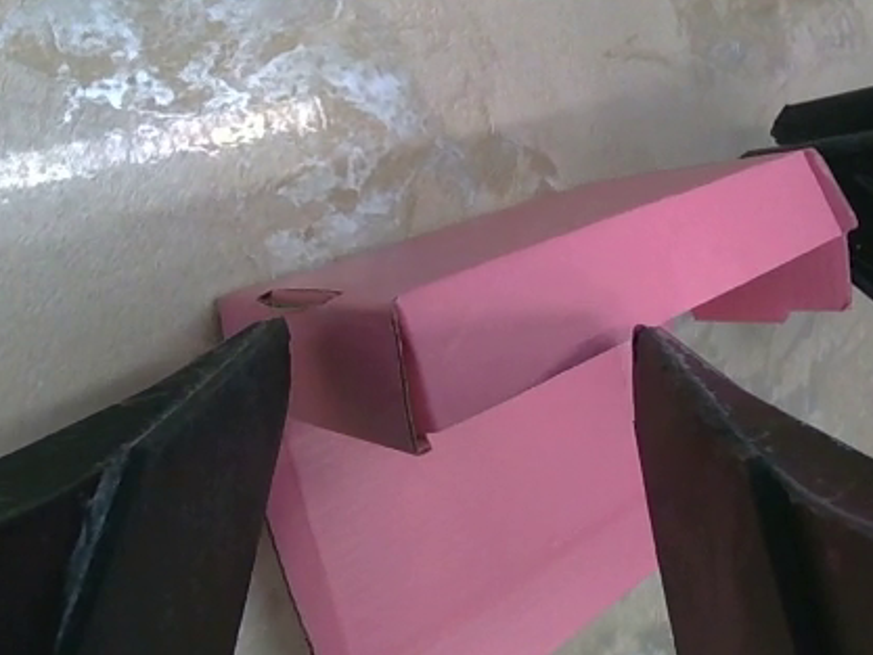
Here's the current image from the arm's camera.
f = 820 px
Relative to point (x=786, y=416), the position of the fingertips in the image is higher.
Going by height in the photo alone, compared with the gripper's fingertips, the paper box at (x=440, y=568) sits lower.
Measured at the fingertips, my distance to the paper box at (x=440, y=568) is 99 mm.
